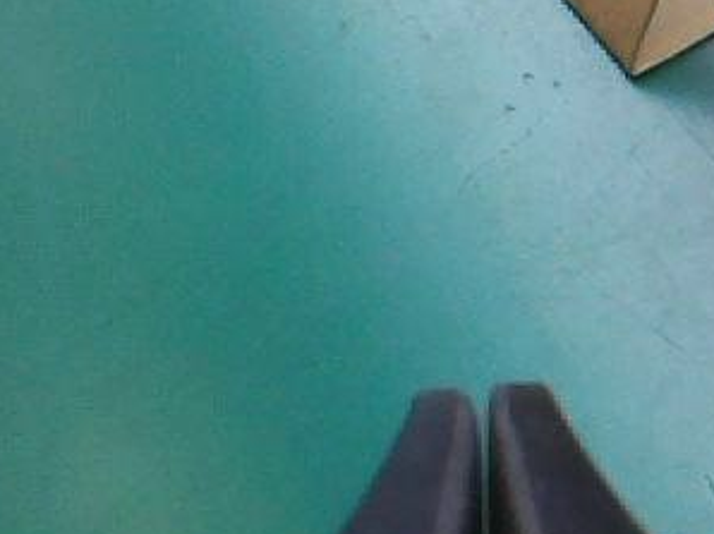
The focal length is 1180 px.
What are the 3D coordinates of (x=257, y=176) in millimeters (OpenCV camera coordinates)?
(-33, -31, 402)

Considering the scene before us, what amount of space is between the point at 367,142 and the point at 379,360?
82 millimetres

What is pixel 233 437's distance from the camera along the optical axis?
353 mm

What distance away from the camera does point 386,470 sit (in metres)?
0.100

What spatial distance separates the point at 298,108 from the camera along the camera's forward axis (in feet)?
1.352

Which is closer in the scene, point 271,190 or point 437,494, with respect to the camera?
point 437,494

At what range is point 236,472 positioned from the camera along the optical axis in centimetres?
34.7

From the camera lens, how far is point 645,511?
29.8 cm

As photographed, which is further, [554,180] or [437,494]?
[554,180]

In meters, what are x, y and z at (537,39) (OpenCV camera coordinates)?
(0.060, -0.076, 0.389)

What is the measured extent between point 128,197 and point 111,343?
0.057 metres

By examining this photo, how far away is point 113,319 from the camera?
0.392 metres

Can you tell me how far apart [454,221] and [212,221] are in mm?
85

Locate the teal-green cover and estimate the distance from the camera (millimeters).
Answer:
[73,128], 448 millimeters

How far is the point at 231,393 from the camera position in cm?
36.1

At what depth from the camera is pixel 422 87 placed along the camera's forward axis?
397mm

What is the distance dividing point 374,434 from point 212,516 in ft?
0.165
